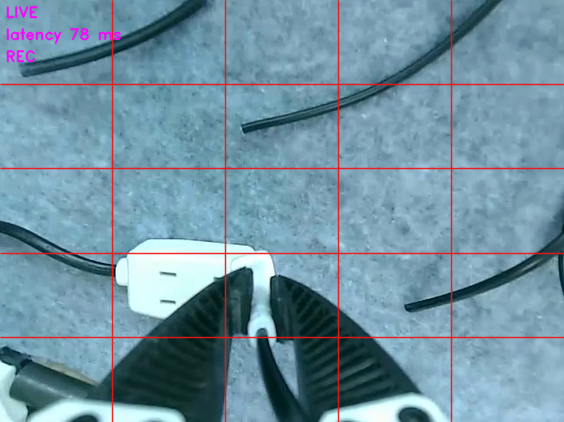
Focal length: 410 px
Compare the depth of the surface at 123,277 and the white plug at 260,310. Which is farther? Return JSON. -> {"result": "surface at 123,277"}
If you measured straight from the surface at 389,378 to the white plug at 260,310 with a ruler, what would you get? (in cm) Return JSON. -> {"result_cm": 4.6}
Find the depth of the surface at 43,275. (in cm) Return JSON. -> {"result_cm": 18.8}
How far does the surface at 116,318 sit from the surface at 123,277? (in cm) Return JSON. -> {"result_cm": 3.1}
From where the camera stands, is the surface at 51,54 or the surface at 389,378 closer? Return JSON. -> {"result": "surface at 389,378"}
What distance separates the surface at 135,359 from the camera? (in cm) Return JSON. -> {"result_cm": 8.8}
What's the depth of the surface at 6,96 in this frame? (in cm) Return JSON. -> {"result_cm": 17.1}
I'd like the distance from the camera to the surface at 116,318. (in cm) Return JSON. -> {"result_cm": 18.7}
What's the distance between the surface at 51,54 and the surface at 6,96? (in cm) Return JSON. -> {"result_cm": 2.7}
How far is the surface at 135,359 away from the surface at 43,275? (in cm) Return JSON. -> {"result_cm": 12.6}
